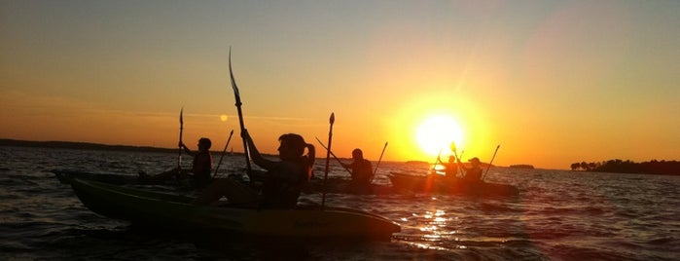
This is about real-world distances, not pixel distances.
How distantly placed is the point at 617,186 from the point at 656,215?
125ft

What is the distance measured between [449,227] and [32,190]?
1369 cm

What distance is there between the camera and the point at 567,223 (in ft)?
49.5

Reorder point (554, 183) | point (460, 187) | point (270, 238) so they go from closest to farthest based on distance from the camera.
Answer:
point (270, 238), point (460, 187), point (554, 183)

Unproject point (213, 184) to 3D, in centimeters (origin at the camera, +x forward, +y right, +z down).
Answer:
(1002, -243, 104)

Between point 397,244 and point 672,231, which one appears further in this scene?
point 672,231

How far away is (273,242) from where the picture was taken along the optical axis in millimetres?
9438

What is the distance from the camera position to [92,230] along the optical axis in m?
10.3

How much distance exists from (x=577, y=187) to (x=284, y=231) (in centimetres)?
4544

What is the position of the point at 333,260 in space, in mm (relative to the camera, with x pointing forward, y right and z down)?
(8422, -110, 2096)

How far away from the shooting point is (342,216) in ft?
33.1

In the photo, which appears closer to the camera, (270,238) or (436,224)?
(270,238)

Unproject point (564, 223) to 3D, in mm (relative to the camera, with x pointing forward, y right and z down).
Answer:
(15062, 6487, 2682)

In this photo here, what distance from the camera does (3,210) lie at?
39.8ft

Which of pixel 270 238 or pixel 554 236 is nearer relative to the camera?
pixel 270 238

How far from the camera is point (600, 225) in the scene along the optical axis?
14891 mm

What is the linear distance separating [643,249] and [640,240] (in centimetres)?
154

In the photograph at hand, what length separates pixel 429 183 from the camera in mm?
26484

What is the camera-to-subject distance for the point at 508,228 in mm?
13336

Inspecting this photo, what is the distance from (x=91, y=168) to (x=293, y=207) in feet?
114

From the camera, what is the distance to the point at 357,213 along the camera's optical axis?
10.4 m

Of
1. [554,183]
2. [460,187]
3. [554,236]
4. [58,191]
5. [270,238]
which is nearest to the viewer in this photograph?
[270,238]

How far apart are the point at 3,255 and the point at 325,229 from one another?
205 inches
